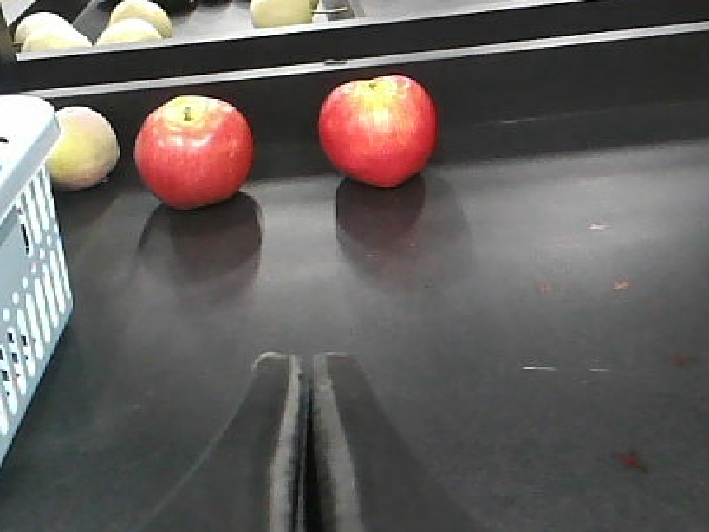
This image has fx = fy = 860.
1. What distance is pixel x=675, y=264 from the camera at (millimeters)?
595 millimeters
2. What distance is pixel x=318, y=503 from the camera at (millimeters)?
100 millimeters
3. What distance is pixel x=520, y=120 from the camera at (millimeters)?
822 millimeters
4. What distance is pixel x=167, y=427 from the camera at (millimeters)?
498 millimeters
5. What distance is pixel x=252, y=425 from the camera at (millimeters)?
96 millimeters
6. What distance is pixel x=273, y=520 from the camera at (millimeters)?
78 millimeters
